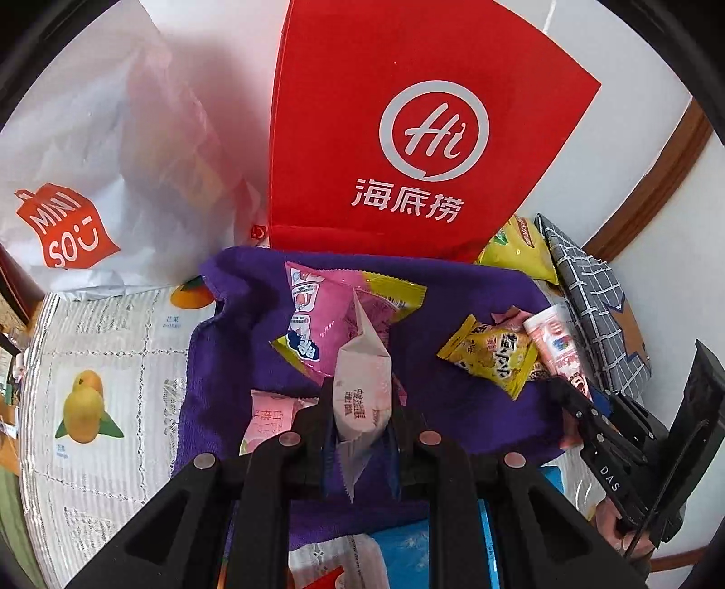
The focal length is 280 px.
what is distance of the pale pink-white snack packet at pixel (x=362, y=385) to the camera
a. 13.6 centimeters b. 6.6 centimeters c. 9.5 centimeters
c. 9.5 centimeters
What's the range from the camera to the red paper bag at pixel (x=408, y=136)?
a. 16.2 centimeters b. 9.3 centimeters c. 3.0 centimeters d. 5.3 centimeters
a. 16.2 centimeters
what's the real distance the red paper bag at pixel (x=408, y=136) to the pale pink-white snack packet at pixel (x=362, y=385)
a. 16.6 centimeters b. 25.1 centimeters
a. 16.6 centimeters
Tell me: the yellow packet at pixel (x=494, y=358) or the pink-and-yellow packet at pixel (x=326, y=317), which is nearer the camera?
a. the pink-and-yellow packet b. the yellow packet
a. the pink-and-yellow packet
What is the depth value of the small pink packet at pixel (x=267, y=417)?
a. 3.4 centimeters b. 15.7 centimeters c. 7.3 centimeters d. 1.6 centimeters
b. 15.7 centimeters
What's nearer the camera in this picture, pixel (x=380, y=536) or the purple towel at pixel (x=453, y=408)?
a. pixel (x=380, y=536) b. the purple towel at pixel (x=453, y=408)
a. pixel (x=380, y=536)
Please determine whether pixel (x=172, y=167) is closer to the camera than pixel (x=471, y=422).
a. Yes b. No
a. Yes
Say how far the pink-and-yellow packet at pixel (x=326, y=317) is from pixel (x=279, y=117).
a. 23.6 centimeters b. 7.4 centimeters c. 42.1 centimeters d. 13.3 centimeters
d. 13.3 centimeters
